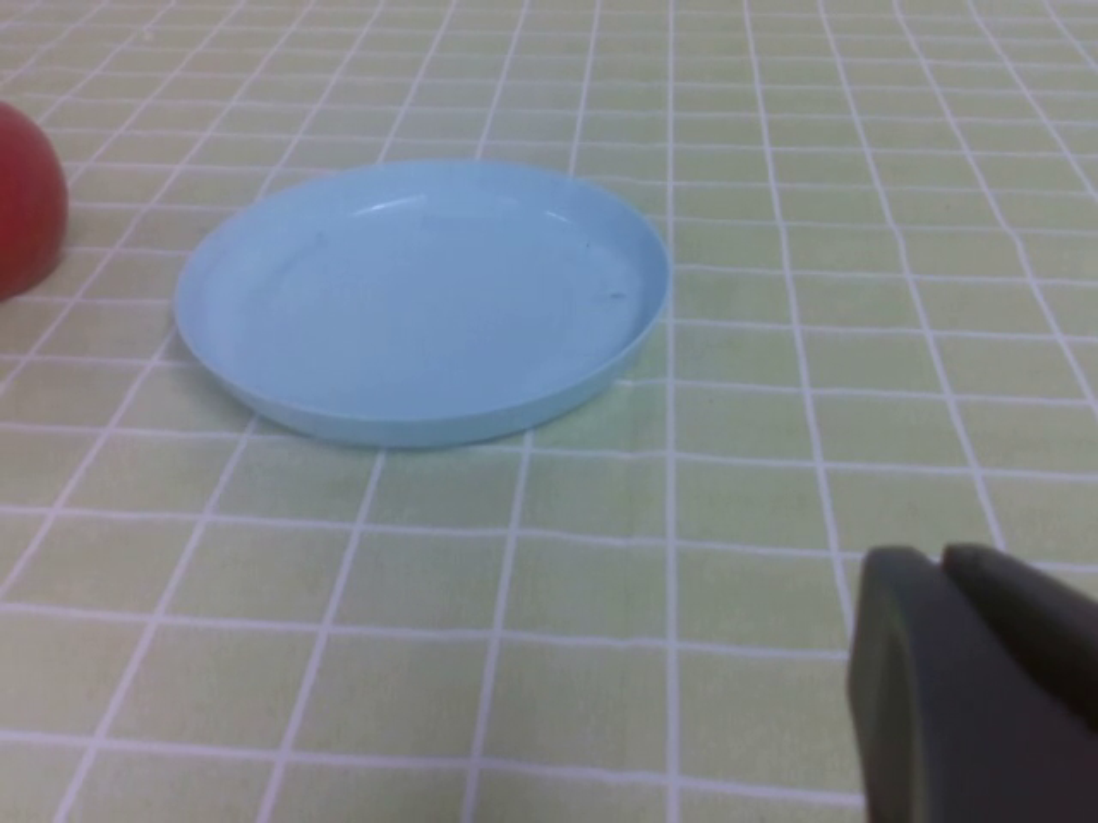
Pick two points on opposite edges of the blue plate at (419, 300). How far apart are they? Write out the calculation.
Real size ≈ 18.9 cm
Edge pixels: (176, 317), (666, 292)
Size in pixels = √((666 - 176)² + (317 - 292)²) = 491 px
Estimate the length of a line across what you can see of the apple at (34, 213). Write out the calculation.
Real size ≈ 6.8 cm
Edge pixels: (34, 124), (34, 287)
Size in pixels = 287 - 124 = 163 px
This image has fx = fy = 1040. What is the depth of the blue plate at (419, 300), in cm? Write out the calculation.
Depth = focal length × real size / size in pixels = 1040 × 18.9 / 491 = 40.0 cm
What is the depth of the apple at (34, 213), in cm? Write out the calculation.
Depth = focal length × real size / size in pixels = 1040 × 6.8 / 163 = 43.4 cm
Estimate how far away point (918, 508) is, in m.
0.34
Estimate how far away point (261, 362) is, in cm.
39.5
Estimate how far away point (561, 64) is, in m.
0.64
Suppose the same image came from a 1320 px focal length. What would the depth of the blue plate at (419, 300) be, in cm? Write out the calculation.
Depth = focal length × real size / size in pixels = 1320 × 18.9 / 491 = 50.8 cm
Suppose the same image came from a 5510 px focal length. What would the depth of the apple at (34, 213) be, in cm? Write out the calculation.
Depth = focal length × real size / size in pixels = 5510 × 6.8 / 163 = 229.9 cm
